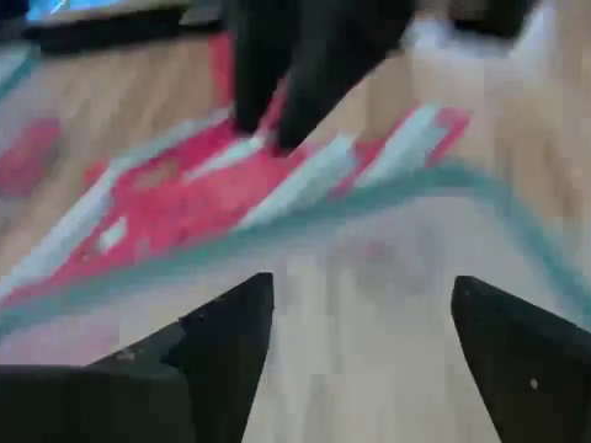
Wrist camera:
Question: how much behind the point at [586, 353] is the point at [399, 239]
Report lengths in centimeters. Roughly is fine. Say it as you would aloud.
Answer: Eighteen centimetres

